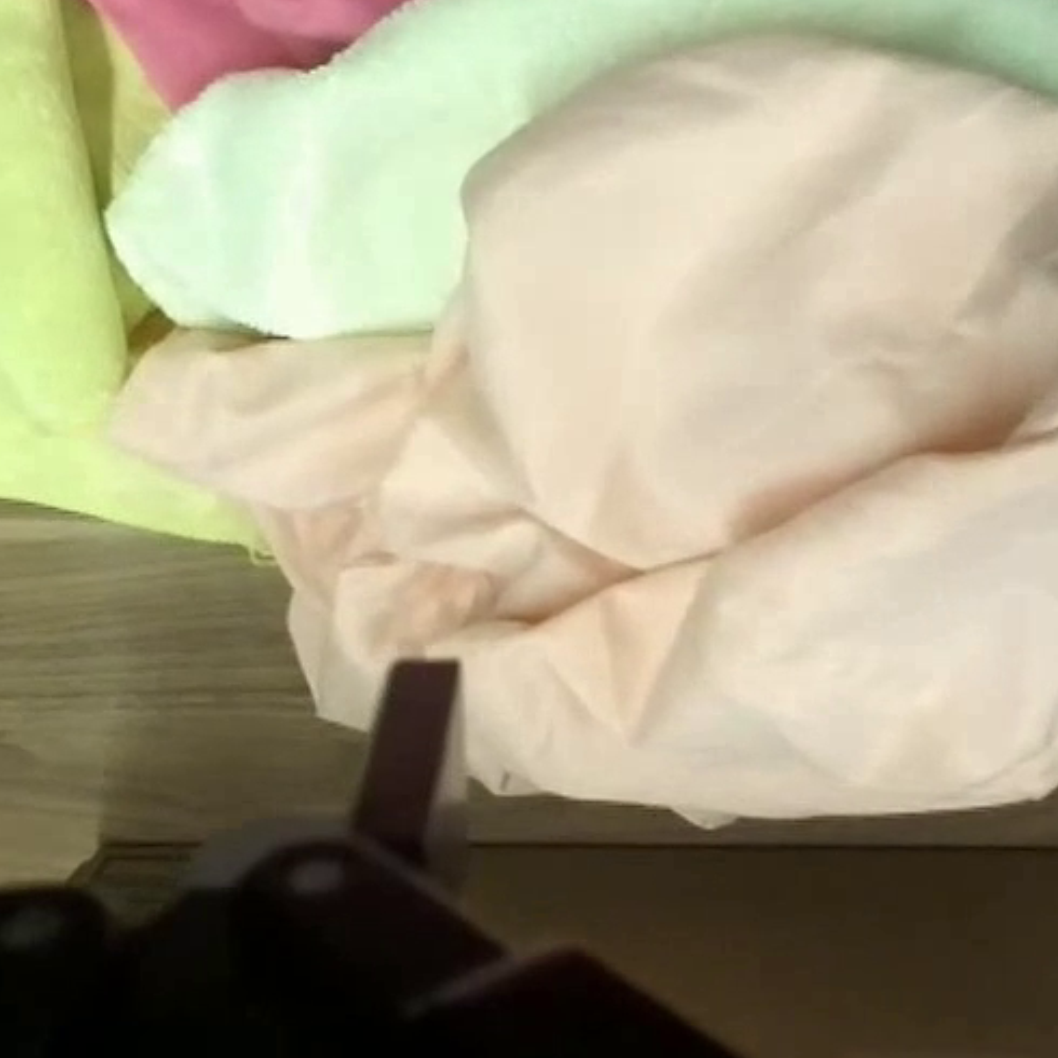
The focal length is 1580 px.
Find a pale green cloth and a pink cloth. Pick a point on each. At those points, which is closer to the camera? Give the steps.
Pale green cloth: pixel (286, 216), depth ≈ 42.2 cm
Pink cloth: pixel (812, 471), depth ≈ 36.0 cm
Compare the depths: 36.0 < 42.2
Closer to the camera: pink cloth
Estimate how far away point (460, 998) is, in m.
0.094
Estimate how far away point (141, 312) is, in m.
0.472
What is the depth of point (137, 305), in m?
0.469
